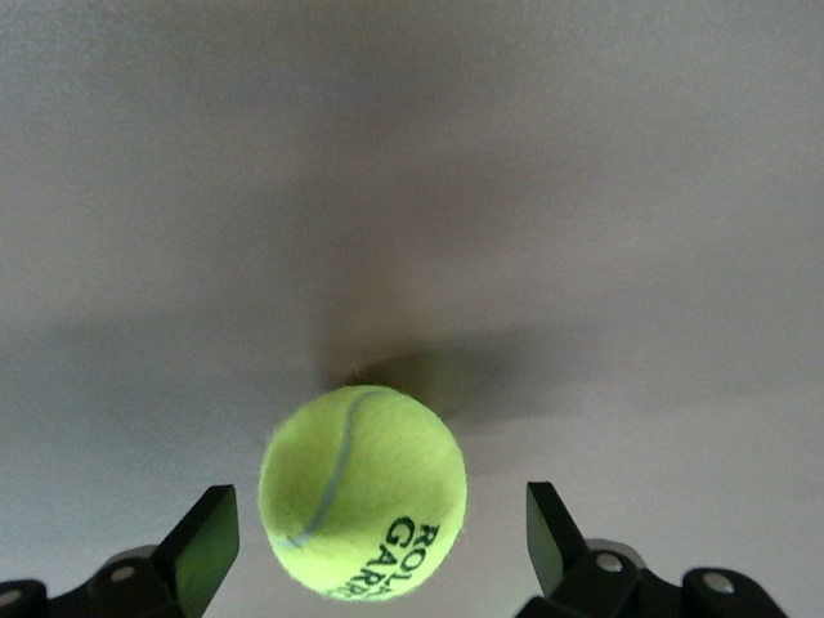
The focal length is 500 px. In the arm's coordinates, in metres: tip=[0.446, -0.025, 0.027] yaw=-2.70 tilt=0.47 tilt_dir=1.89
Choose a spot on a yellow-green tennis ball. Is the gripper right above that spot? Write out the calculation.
Yellow-green tennis ball: at (362, 492)
Going straight down, the gripper lands at: (381, 492)
Offset right in the picture ≈ -0.003 m
Offset up in the picture ≈ 0.027 m
Picture right, in the arm's axes = (cos(yaw), sin(yaw)) = (cos(-2.70), sin(-2.70)) = (-0.904, -0.427)
Picture up, in the arm's axes = (-sin(yaw), cos(yaw)) = (0.427, -0.904)
Move = offset right × picture right + offset up × picture up = -0.003 × (-0.904, -0.427) + 0.027 × (0.427, -0.904) = (0.014, -0.023) m
Target = tip + move = (0.446, -0.025) + (0.014, -0.023) = (0.460, -0.048) m
Length of the move = √(0.014² + (-0.023)²) = 0.027 m
Lined up (within 0.02 m)? 0.027 ≥ 0.02, so no
